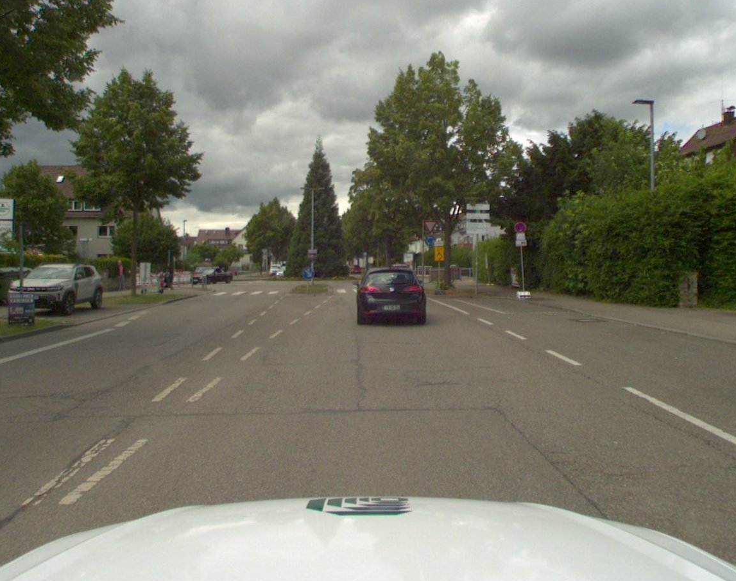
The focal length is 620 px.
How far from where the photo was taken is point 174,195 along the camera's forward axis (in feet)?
92.7

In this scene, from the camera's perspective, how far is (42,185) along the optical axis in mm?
56311

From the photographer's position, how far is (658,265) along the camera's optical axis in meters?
18.2

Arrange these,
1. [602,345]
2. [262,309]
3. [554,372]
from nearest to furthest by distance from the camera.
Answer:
[554,372] → [602,345] → [262,309]

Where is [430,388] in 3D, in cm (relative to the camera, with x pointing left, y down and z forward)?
(-76, 117, 767)

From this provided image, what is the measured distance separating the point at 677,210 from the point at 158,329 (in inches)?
562

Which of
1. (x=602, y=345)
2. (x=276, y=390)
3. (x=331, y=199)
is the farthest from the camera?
(x=331, y=199)

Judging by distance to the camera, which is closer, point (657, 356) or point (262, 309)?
point (657, 356)

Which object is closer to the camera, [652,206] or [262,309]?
[652,206]

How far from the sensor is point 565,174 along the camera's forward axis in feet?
92.9

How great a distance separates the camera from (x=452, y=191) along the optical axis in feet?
88.7

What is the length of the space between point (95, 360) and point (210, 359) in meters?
1.96

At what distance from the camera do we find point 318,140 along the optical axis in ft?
181

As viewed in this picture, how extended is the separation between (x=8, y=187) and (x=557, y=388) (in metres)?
60.0

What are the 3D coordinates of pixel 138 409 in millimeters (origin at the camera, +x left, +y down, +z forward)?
(2496, 1265, 6738)

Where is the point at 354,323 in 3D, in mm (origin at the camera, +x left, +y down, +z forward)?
(368, 814, 16080)

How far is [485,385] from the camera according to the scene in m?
7.88

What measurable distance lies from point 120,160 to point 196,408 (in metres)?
22.2

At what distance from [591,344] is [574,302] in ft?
33.6

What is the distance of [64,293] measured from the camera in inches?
773

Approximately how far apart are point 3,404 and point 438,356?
627 cm

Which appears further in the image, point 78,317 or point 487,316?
point 78,317

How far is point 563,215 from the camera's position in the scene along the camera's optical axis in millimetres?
23535
